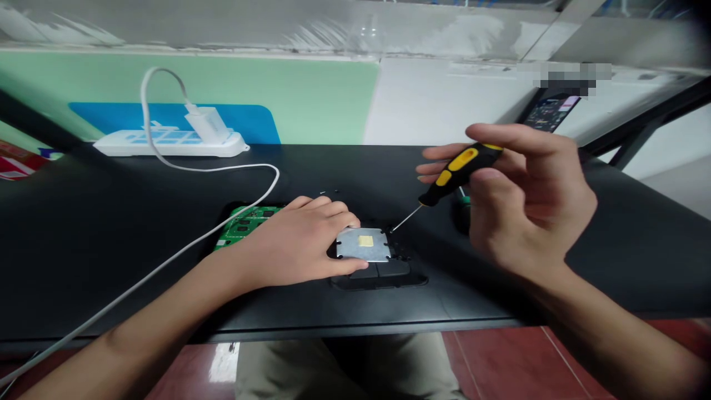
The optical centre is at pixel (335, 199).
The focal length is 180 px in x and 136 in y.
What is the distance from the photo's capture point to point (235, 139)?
339 millimetres

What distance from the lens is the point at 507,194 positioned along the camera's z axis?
0.320ft

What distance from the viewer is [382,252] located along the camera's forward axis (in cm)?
20.7

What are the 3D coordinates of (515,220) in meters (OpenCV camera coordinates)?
(0.103, 0.016, 0.101)

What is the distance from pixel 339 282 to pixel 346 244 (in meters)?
0.05

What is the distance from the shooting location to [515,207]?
0.10m

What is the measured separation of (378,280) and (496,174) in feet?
0.54

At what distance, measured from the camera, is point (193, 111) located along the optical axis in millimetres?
267

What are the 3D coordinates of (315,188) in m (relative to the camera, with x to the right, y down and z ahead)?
(-0.031, -0.023, 0.286)

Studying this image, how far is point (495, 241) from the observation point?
0.11m

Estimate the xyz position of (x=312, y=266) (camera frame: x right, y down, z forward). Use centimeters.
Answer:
(-2.0, 7.6, 15.0)

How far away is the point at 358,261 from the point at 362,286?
0.04m

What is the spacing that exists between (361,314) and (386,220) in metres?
0.14

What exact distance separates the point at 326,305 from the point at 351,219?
0.378 ft

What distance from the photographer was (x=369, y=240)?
21.1 centimetres

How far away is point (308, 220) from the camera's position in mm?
158

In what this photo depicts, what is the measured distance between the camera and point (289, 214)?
0.572 ft
